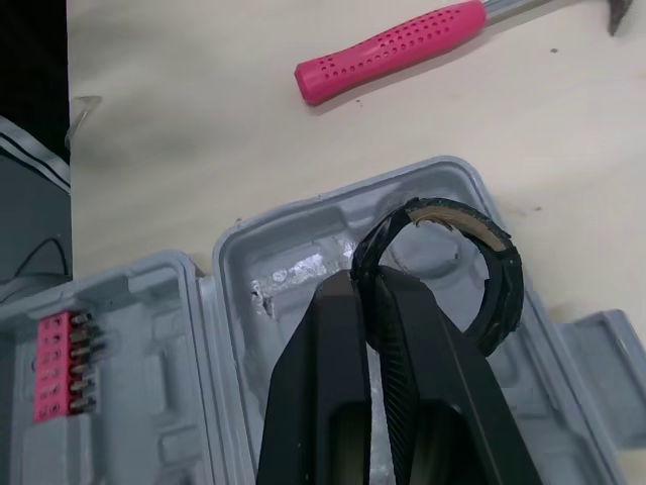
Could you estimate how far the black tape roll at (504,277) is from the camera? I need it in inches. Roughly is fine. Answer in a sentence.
The camera sees the black tape roll at (504,277) at a depth of 4 in.
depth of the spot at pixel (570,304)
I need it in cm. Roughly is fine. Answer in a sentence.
In camera coordinates, the spot at pixel (570,304) has a depth of 17 cm.
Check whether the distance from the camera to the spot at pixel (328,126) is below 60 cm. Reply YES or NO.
YES
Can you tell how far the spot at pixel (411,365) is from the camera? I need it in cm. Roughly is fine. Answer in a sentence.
The spot at pixel (411,365) appears at a camera distance of 6 cm.
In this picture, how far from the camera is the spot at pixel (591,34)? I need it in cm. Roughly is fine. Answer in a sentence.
The distance from the camera to the spot at pixel (591,34) is 22 cm.
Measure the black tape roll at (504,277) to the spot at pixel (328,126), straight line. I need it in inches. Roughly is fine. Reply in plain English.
Straight-line distance, the black tape roll at (504,277) to the spot at pixel (328,126): 7 in.
